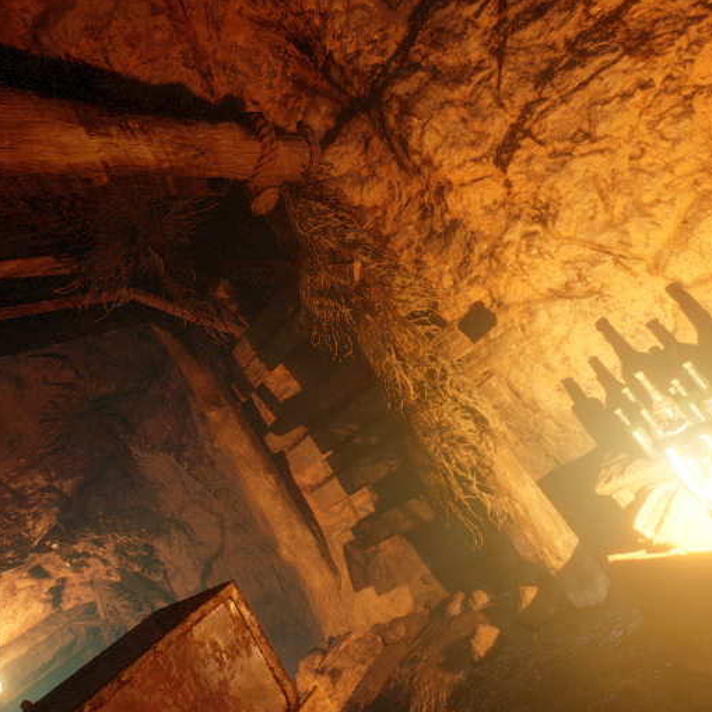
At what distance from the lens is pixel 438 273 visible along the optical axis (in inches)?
138

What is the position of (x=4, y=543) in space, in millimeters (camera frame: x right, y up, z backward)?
(-4929, -2619, -6688)

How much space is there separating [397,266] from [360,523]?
2.64 metres

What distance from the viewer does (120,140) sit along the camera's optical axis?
7.63 ft

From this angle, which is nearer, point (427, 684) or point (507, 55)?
point (507, 55)

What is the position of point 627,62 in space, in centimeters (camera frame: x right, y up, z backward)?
(155, 167, -240)

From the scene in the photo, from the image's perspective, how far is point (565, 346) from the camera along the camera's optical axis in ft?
10.6

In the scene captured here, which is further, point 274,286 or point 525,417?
point 274,286

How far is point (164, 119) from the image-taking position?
98.6 inches

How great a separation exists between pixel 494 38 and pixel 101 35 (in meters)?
2.38

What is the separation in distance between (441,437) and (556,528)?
3.24ft

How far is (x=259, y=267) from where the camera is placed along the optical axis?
151 inches

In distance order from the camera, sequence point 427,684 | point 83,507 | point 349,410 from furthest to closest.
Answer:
point 83,507 → point 349,410 → point 427,684

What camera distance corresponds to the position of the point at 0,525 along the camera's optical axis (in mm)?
6475

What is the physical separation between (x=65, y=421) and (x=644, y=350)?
6.53 metres

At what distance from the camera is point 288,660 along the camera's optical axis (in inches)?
299

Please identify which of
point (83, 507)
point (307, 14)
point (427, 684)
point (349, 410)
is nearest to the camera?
point (307, 14)

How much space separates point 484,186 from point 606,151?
764 millimetres

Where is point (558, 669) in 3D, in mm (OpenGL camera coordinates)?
(1158, -1772, -2591)

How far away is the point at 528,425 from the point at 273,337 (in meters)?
2.57

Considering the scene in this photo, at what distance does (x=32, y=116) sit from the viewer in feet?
6.66

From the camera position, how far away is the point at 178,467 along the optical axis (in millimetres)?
7084

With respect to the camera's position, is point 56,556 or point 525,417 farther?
point 56,556
